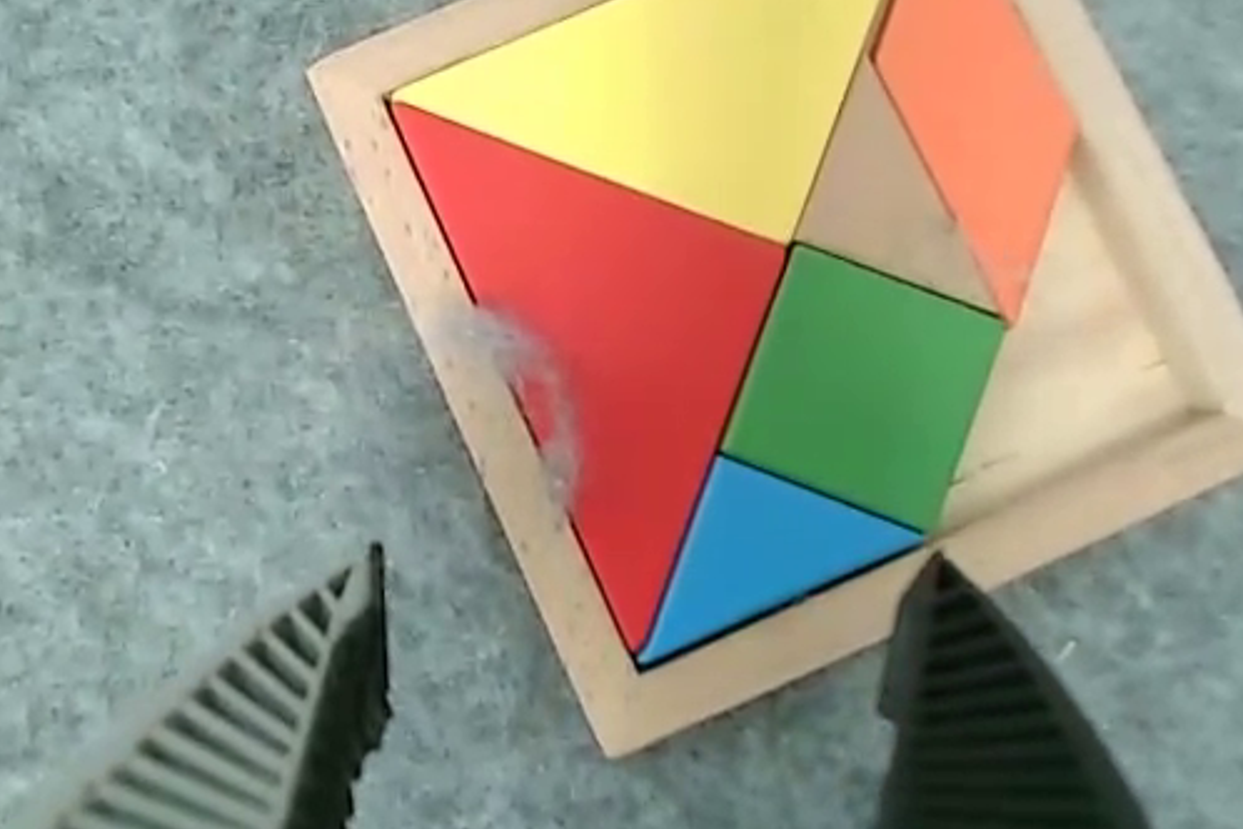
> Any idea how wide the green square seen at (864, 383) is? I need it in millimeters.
about 34 millimeters
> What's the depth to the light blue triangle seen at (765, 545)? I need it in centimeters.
about 17.4 centimeters
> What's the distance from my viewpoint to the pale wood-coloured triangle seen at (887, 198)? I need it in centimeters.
about 18.2 centimeters
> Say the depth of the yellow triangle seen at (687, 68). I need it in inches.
about 7.2 inches
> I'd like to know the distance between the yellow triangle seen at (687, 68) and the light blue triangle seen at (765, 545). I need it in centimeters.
about 7.8 centimeters
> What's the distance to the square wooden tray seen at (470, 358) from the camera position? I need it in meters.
about 0.178 meters
